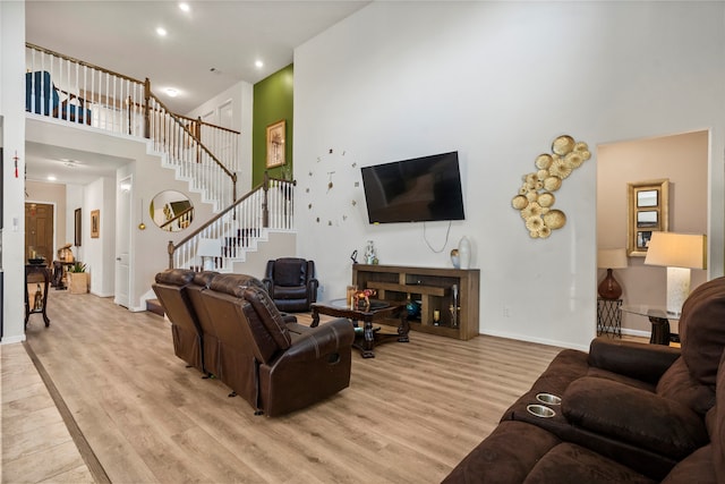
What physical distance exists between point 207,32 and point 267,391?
7240 mm

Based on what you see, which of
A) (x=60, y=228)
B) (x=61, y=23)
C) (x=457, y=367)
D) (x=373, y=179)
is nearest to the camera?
(x=457, y=367)

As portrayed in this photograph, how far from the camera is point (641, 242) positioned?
15.6ft

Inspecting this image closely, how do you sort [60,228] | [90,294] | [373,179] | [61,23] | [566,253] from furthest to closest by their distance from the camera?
1. [60,228]
2. [90,294]
3. [61,23]
4. [373,179]
5. [566,253]

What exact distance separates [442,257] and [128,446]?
409 cm

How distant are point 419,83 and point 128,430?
5.32 m

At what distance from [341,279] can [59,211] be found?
10.2m

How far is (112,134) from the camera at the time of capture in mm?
6203

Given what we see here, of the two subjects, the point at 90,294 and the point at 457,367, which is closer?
the point at 457,367

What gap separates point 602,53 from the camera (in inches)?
157

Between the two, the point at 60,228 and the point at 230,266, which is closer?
the point at 230,266

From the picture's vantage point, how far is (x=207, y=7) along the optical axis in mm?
6324

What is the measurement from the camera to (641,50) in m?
3.76

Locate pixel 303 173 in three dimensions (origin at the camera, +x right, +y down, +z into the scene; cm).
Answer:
(-120, -137, 737)

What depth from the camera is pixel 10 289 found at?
430cm

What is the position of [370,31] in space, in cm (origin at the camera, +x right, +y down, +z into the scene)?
(14, -355, 617)

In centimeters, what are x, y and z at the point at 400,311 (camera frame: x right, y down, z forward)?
(49, 89, 473)

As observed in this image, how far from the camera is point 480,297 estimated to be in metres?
4.88

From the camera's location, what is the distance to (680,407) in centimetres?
131

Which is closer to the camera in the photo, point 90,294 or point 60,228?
point 90,294

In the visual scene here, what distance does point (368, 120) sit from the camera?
6.16m

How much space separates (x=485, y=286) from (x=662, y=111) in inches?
103

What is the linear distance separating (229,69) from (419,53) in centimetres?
514
